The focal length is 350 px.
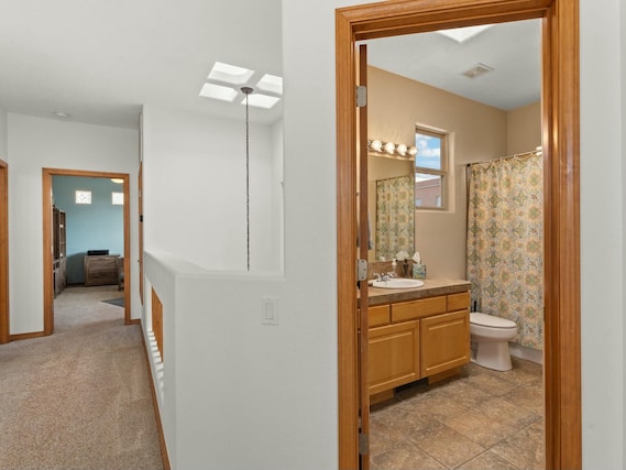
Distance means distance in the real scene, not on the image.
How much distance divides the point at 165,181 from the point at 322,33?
2.96m

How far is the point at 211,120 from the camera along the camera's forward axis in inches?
163

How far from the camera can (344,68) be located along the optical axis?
4.41 ft

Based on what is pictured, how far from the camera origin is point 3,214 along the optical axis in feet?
12.8

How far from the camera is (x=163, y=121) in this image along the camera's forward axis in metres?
3.83

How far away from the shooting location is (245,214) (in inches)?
171

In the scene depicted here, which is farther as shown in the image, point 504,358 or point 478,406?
point 504,358

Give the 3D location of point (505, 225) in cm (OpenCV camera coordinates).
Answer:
(193, -10, 344)

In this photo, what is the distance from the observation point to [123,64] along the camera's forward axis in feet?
9.44

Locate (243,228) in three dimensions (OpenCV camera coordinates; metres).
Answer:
(-0.85, -0.08, 4.33)

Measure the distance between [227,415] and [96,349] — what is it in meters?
2.99

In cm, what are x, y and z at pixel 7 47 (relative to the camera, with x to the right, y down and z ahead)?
(-226, -139, 265)

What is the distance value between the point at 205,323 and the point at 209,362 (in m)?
0.17

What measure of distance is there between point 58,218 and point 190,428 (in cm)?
738

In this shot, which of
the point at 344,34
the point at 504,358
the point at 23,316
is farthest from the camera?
the point at 23,316

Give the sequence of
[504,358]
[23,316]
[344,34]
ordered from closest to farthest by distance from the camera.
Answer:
[344,34]
[504,358]
[23,316]

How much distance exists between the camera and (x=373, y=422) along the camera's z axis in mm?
2261

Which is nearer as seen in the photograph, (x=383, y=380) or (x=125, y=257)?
(x=383, y=380)

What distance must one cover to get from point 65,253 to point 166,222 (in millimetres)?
5830

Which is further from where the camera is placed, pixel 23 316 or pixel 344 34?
pixel 23 316

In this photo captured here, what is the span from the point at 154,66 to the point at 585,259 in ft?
10.5

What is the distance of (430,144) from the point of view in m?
3.47

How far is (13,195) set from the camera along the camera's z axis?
13.5ft
